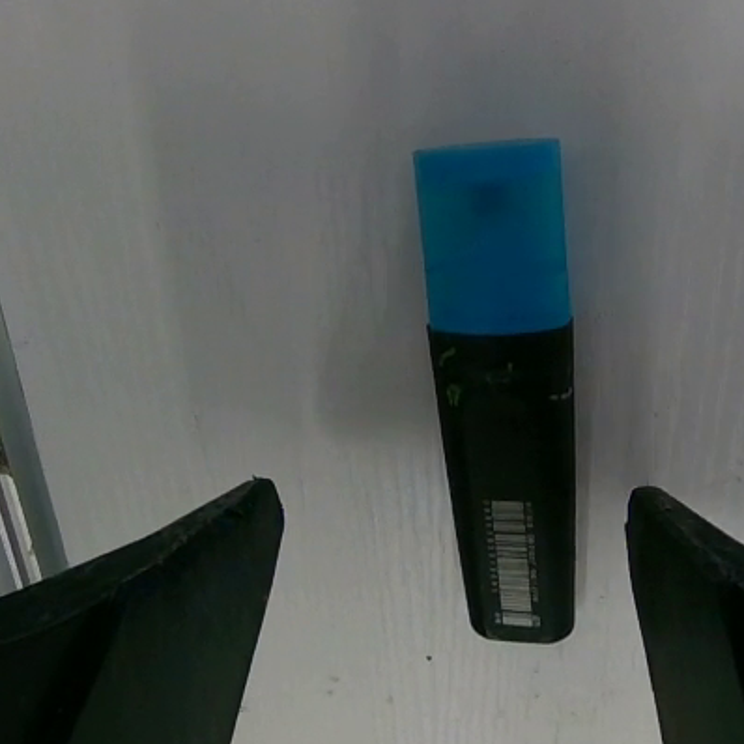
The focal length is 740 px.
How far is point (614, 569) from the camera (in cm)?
16.6
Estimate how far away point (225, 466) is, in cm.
17.9
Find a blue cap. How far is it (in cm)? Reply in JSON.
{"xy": [492, 204], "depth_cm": 12.6}
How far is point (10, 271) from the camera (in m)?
0.171
